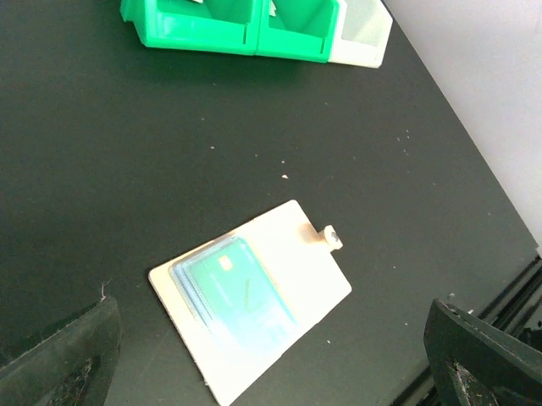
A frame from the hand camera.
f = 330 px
The depth at the spot at pixel 233,170 is 30.9 centimeters.
The estimated depth of the card holder at pixel 313,271 from the camera is 30.1 centimeters.
Of the spot at pixel 69,310 and the white bin at pixel 362,34, the camera is farther from the white bin at pixel 362,34.
Of the teal card at pixel 241,296 and the spot at pixel 199,15, the one sitting further away is the spot at pixel 199,15.
Between the spot at pixel 233,170 and the white bin at pixel 362,34, the distance is 34.9 centimeters.
